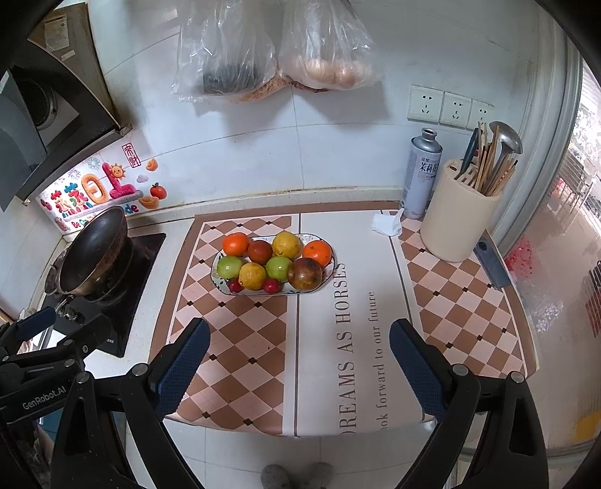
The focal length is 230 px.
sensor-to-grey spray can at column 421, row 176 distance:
19 inches
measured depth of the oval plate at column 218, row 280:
20 inches
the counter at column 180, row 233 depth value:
26 inches
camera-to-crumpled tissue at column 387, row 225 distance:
22 inches
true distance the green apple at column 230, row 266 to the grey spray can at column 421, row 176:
19 inches
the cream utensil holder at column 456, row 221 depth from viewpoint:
16 inches
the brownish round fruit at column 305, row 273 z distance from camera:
17 inches
